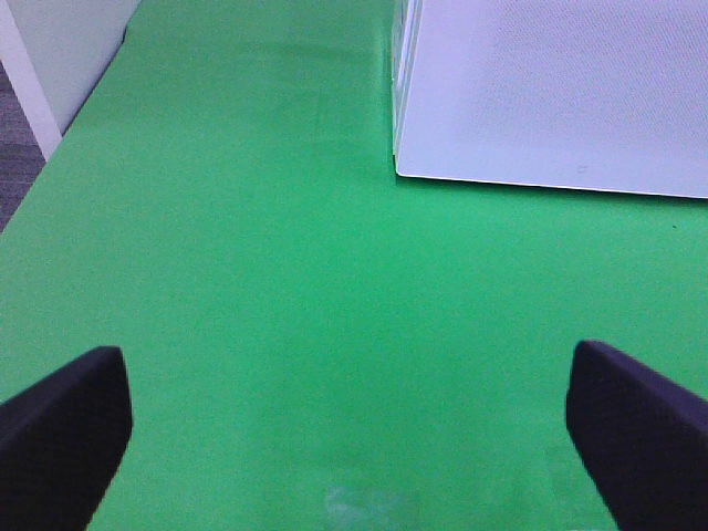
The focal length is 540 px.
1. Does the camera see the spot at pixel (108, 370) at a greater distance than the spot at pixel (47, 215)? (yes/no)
No.
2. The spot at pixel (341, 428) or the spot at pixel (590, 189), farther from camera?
spot at pixel (590, 189)
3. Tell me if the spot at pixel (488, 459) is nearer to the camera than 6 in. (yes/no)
No.
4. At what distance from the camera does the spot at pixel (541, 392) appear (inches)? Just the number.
15.9
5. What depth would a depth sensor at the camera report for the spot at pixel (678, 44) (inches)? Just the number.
16.7
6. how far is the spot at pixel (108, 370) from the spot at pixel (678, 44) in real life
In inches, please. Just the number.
18.5
